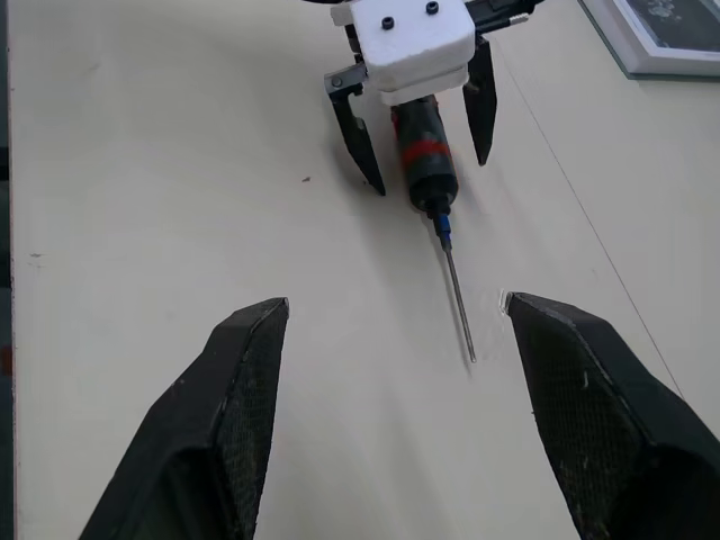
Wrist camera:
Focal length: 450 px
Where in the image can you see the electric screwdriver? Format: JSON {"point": [424, 162]}
